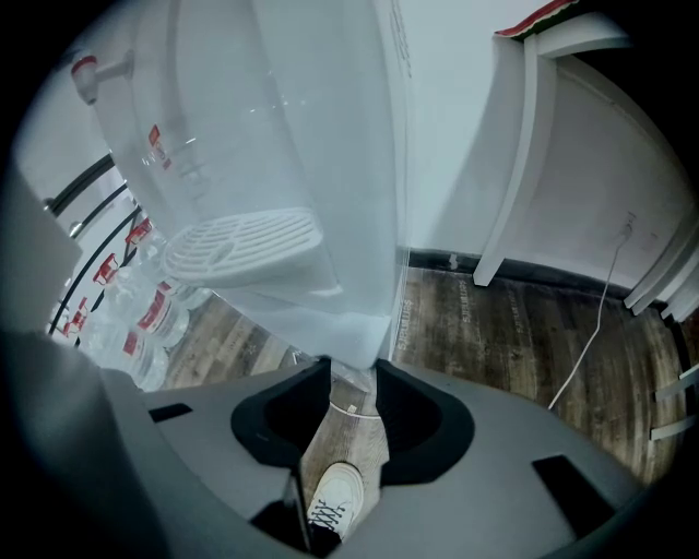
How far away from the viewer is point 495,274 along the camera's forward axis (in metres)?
0.503

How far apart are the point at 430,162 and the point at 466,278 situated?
42.5cm

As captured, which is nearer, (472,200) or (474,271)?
(472,200)

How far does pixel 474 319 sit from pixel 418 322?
18.6cm

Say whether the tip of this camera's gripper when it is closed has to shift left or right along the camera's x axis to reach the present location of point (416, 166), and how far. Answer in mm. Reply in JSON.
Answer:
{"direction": "right", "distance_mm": 180}

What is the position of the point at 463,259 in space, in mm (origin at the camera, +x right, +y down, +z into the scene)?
(401, -77, 511)

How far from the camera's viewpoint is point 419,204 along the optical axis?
1.443 ft

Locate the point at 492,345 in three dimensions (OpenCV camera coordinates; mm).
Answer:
(421, 191, 380)

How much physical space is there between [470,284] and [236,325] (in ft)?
3.090

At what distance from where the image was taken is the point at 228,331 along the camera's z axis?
59.5cm

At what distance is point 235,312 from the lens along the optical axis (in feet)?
2.156

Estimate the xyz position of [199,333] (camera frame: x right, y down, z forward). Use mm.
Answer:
(-726, 254, 611)

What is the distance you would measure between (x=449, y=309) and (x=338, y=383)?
41.2cm

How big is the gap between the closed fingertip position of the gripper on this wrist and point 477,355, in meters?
0.486

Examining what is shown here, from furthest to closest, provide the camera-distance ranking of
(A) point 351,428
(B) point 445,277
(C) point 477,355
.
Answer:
(B) point 445,277, (C) point 477,355, (A) point 351,428

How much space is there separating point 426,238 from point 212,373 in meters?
0.933

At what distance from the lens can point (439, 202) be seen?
0.411 metres

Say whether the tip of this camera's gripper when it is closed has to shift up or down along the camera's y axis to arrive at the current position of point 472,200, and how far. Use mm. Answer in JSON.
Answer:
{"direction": "up", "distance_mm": 276}

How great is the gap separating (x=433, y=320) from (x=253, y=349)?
622mm

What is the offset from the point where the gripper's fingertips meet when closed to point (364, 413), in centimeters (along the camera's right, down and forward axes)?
(4.4, 28.2, 24.4)

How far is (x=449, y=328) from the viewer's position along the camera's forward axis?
0.449 metres

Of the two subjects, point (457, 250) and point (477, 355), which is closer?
point (477, 355)

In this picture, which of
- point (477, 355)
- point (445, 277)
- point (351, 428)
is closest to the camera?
point (351, 428)

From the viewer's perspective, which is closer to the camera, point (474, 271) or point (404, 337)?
point (404, 337)

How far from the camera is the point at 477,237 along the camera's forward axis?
1.438 feet

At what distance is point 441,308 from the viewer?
495mm

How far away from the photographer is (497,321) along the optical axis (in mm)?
418
